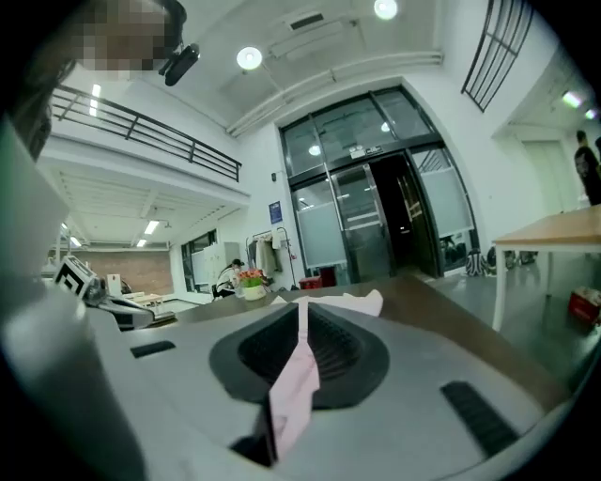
distance from camera to the point at column 305, row 299? [m] 0.61
depth from camera for the point at column 371, row 184
[m] 2.45
From where this photo was taken, how far away is the point at column 384, row 143? [m] 2.42
